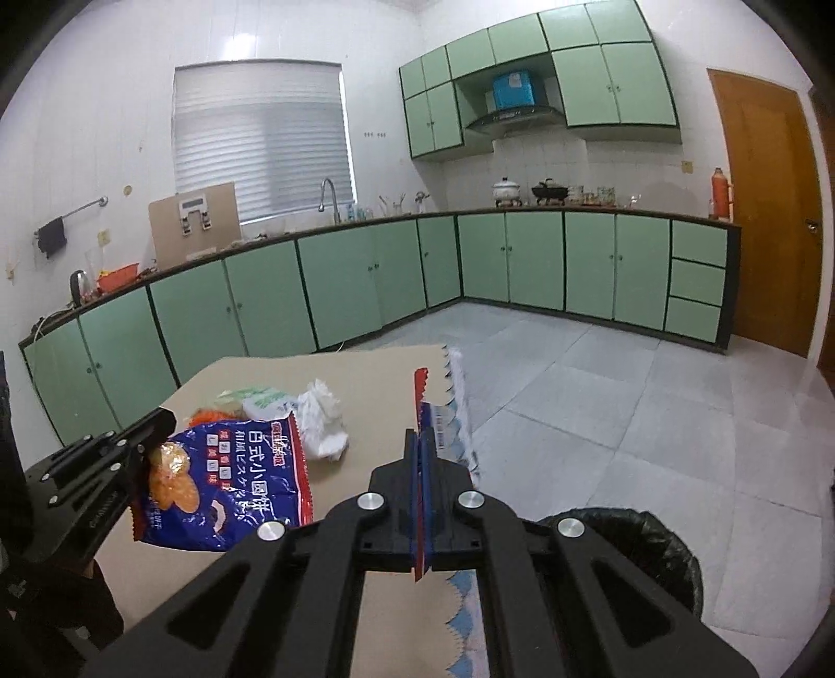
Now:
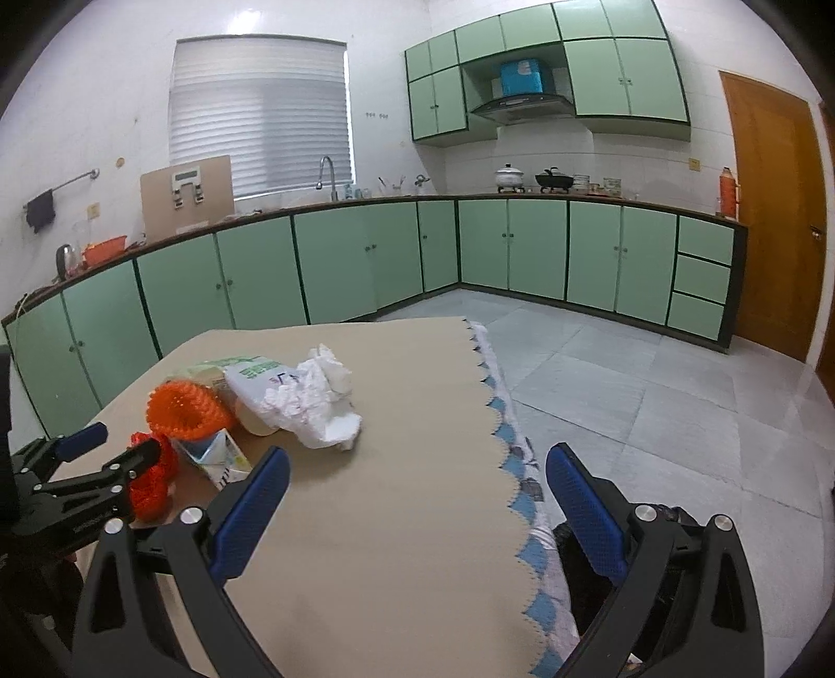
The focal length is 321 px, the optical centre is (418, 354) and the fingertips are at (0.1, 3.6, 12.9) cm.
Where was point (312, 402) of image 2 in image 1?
[309, 426]
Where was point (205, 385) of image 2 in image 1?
[229, 414]
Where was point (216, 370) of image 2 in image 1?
[236, 402]
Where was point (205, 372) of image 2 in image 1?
[228, 404]
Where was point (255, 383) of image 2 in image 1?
[266, 411]
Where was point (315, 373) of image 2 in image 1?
[311, 403]
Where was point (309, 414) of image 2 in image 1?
[306, 435]
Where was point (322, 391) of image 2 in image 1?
[317, 416]
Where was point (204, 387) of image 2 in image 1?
[228, 415]
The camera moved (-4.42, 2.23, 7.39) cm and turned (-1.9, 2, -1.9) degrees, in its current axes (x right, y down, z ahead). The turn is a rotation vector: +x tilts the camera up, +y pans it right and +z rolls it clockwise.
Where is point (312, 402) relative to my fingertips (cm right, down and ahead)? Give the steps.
Same point in image 1: (309, 426)
Lens distortion: too large to triangulate
Estimated depth ≈ 22.7 cm
Right of the camera ≈ -7.8 cm
Down from the camera ≈ 3.6 cm
From the fingertips = (right, down, depth) − fingertips = (-7.8, 3.6, 22.7) − (0.1, 3.6, 12.9) = (-7.9, 0.0, 9.8) cm
Between the fingers? no
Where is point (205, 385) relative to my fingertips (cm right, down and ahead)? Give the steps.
Same point in image 1: (229, 414)
Lens distortion: too large to triangulate
Estimated depth ≈ 21.7 cm
Right of the camera ≈ -17.1 cm
Down from the camera ≈ 2.5 cm
From the fingertips = (right, down, depth) − fingertips = (-17.1, 2.5, 21.7) − (0.1, 3.6, 12.9) = (-17.2, -1.1, 8.8) cm
Between the fingers? no
